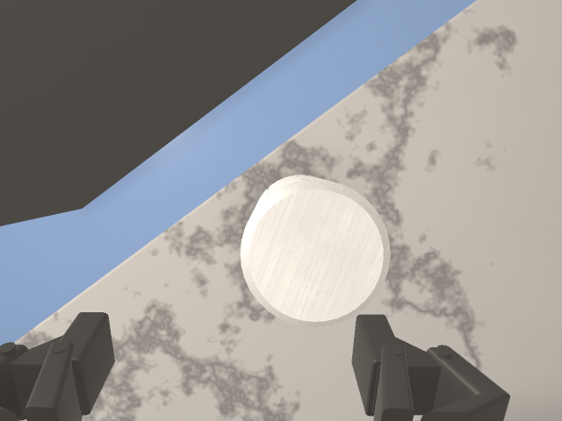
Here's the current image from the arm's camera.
Q: Let me know the depth of the can at (314, 252). Answer in cm.
A: 18.2
Q: Let me know the depth of the spot at (543, 1). Answer in cm.
A: 29.0
Q: Let me know the depth of the spot at (228, 345). Answer in cm.
A: 31.2
Q: Let me know the depth of the spot at (143, 297). Answer in cm.
A: 30.8
Q: Let me know the depth of the spot at (510, 410). Answer in cm.
A: 32.0
Q: Let me know the depth of the spot at (226, 409). Answer in cm.
A: 31.8
